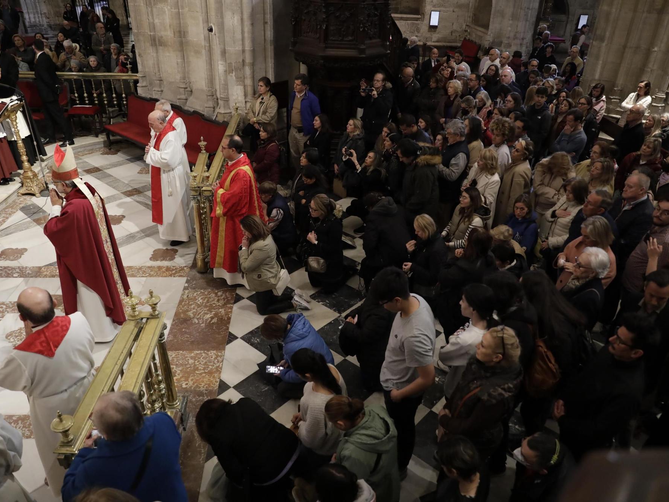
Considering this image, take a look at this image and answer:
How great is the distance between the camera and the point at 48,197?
7779mm

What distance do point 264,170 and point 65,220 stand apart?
290 centimetres

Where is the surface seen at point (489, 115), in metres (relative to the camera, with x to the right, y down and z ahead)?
(2.15, -1.88, 7.36)

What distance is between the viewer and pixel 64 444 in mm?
2798

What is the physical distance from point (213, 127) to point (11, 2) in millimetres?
13625

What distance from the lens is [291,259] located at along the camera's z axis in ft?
20.8

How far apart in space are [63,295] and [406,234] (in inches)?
120

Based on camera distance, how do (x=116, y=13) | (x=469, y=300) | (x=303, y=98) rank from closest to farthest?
1. (x=469, y=300)
2. (x=303, y=98)
3. (x=116, y=13)

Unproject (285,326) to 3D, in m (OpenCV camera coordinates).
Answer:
(-0.36, 0.55, 3.90)

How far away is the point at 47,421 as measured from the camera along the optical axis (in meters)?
3.38

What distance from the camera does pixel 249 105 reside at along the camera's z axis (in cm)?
798

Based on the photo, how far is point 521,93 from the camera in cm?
984

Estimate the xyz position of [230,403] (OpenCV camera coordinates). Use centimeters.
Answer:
(-61, 90, 317)

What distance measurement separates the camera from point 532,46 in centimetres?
1595

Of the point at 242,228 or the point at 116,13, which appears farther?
the point at 116,13

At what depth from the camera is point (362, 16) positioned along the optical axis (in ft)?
23.2

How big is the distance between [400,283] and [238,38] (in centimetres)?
593

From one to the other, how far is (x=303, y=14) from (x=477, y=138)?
3.10 metres

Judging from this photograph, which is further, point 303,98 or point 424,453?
point 303,98

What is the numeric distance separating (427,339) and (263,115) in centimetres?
523

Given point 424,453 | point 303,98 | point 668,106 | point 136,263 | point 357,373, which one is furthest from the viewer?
point 668,106

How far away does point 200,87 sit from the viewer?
348 inches

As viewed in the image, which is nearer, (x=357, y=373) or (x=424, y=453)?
(x=424, y=453)
